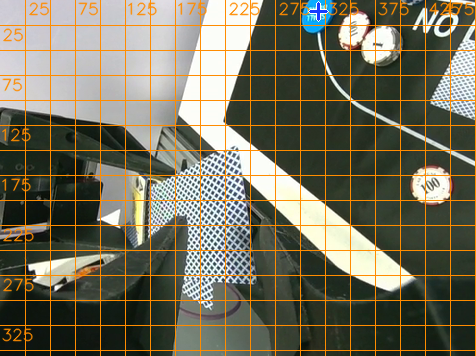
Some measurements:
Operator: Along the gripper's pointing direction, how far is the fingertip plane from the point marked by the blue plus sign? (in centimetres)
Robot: The point marked by the blue plus sign: 37.6 cm.
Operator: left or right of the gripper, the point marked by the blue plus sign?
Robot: right
